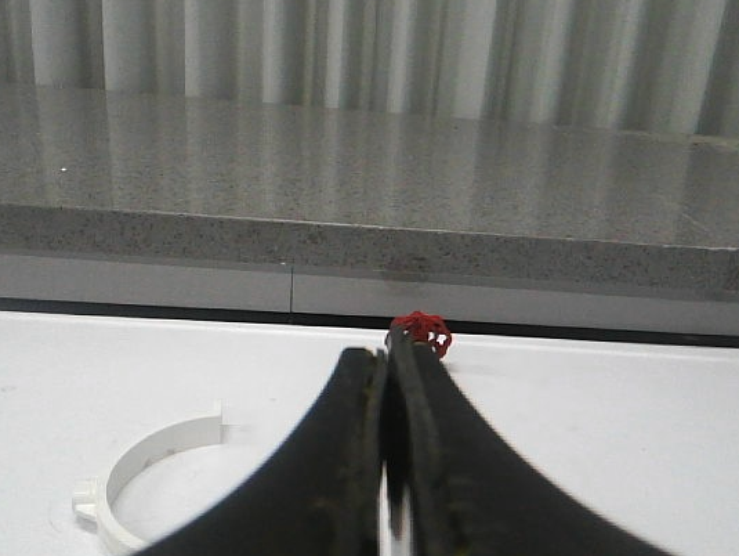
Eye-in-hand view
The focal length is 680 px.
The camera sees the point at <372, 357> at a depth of 12.1 cm.
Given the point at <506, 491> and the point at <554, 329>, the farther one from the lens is the point at <554, 329>.
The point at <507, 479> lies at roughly 7.8 cm from the camera.
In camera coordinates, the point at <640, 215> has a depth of 65.6 cm.
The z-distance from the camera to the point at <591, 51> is 107.4 cm.
